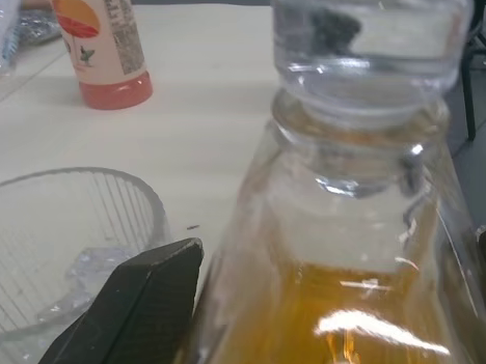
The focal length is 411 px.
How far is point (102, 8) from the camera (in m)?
0.33
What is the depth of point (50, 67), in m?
0.44
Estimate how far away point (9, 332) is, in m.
0.10
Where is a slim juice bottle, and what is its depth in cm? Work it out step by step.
Pixel: (105, 34)
Opposite edges: (63, 40), (134, 19)
Span in the image = sqrt((134 - 63)**2 + (40 - 19)**2) = 74 px
Real span ~ 6.0 cm
Depth = focal length * real span / span in the image = 411 * 6.0 / 74 = 33.3 cm
